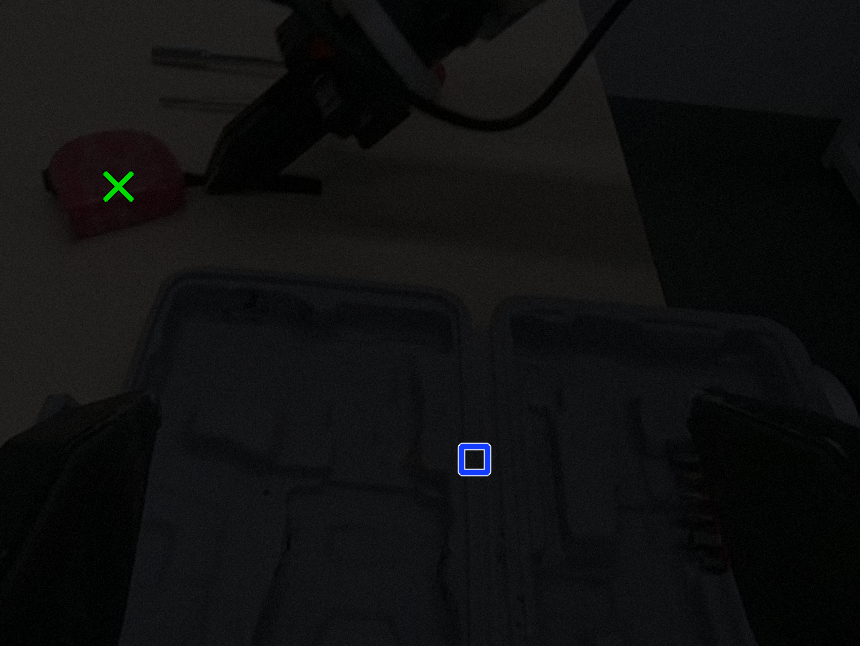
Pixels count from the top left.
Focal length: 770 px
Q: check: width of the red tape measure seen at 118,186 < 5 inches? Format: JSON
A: {"result": true}
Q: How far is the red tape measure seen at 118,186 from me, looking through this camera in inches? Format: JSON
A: {"result_in": 13.2}
